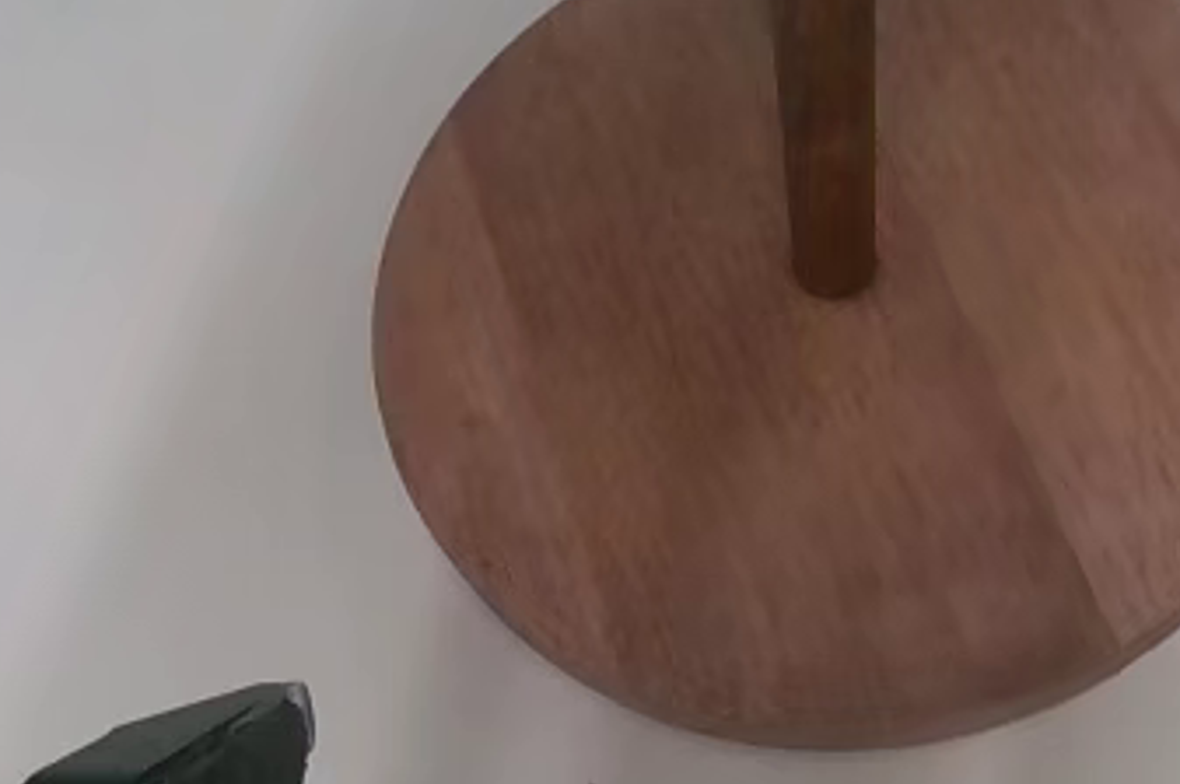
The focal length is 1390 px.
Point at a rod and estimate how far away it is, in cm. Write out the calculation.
Pixel: (814, 1)
Opposite edges: (770, 28), (871, 27)
Apparent size = √((871 - 770)² + (28 - 27)²) = 101 px
Physical size ≈ 1.1 cm
Distance from the camera = focal length · physical size / apparent size = 1390 · 1.1 / 101 = 15.1 cm
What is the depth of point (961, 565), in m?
0.18
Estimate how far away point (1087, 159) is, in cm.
19.9
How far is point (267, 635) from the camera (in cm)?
21.0
